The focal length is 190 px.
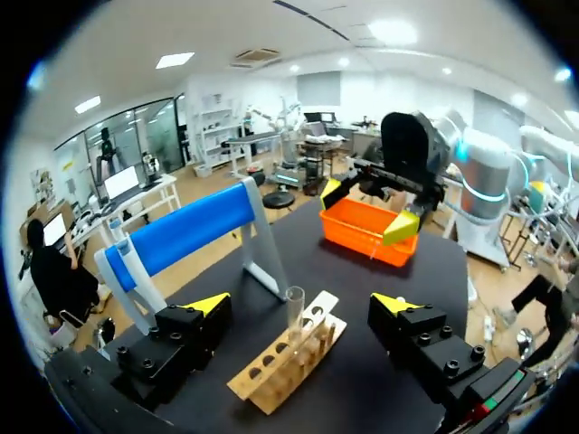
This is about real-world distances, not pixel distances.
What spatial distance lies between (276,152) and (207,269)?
14.699ft

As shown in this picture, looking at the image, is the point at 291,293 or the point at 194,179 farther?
the point at 194,179

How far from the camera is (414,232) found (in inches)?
6.36

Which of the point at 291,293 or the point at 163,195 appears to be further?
the point at 163,195

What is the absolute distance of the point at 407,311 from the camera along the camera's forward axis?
0.225 ft

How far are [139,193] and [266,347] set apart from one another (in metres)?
1.66

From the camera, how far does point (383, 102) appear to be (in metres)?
3.93

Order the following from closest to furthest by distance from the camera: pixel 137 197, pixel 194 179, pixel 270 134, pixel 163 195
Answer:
pixel 137 197, pixel 163 195, pixel 270 134, pixel 194 179

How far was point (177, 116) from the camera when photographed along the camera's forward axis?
4.08 meters

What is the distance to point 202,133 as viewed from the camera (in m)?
3.51

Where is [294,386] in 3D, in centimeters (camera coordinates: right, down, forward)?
(-0.7, 27.8, 24.8)

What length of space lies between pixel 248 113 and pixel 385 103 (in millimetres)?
3709

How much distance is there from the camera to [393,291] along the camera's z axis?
42.2 cm

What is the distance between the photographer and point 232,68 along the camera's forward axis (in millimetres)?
3295

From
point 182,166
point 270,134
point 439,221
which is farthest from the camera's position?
point 182,166

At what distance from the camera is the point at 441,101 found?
2.92 m

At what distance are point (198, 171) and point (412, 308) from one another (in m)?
4.45

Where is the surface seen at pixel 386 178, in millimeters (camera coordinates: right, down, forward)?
(117, -64, 232)

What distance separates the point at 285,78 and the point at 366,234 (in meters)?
6.50

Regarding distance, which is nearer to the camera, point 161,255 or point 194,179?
point 161,255

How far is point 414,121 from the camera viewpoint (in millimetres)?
164

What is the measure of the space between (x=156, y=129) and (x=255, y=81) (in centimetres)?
312.6

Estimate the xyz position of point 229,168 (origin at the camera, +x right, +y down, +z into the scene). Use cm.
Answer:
(-160.1, -133.8, 410.0)
